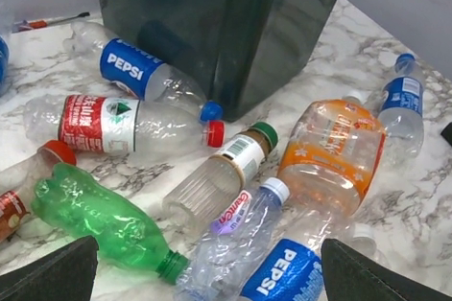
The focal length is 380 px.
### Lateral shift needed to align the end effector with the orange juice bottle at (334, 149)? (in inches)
5.3 in right

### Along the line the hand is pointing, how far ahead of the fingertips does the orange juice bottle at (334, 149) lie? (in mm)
244 mm

